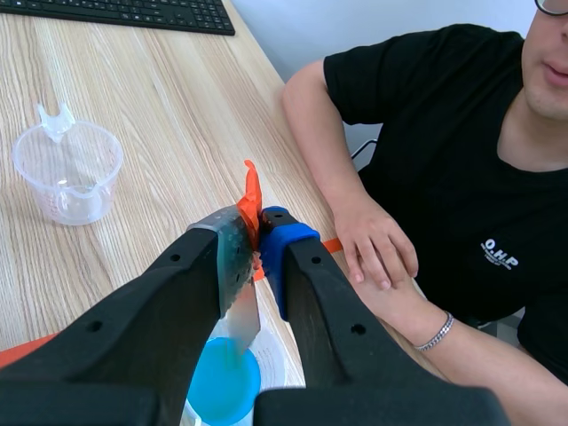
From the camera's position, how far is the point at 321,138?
0.55 metres

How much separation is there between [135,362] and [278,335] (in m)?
0.36

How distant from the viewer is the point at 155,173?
465 mm

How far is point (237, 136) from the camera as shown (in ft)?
1.83

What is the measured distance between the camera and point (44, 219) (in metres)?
0.38

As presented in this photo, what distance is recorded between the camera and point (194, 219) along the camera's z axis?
45.0 centimetres

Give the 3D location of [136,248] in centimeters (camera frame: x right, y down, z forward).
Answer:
(-17.7, 4.3, 40.0)

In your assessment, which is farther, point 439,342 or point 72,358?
point 439,342

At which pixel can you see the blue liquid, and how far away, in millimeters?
(223, 384), 343 millimeters

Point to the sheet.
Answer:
(241, 314)

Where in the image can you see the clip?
(253, 198)

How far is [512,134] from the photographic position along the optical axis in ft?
1.48

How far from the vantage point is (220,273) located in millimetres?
106

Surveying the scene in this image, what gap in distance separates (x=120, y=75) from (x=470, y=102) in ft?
1.72

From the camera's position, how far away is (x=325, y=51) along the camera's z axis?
2.735ft

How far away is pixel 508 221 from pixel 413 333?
0.692ft

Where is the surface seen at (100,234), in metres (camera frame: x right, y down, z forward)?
(-0.215, 0.027, 0.393)

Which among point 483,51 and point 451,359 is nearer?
point 451,359

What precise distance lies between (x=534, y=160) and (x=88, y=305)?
1.810ft
